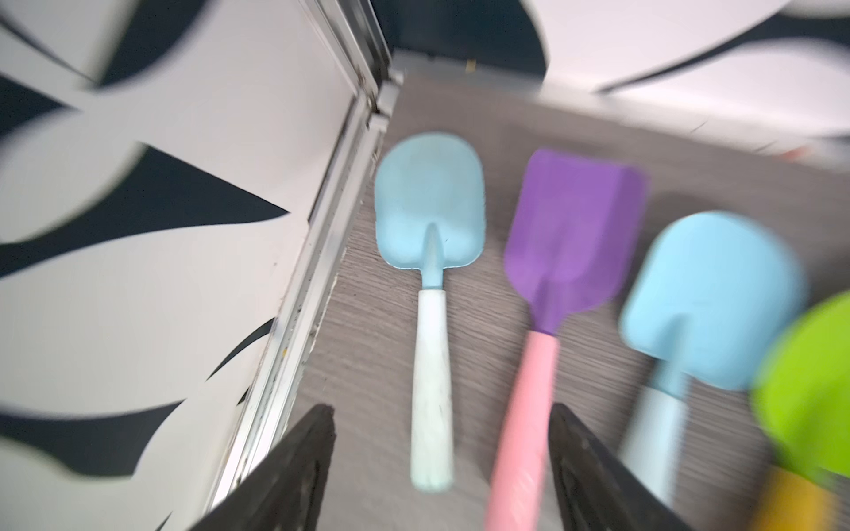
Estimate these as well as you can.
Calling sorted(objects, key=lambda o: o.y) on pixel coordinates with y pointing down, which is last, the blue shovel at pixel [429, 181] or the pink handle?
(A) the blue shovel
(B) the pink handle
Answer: (B)
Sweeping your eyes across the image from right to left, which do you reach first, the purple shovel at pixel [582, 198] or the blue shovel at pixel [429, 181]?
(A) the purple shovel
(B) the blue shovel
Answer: (A)
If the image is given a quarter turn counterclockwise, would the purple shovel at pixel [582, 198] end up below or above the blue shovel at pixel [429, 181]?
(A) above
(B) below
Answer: (A)
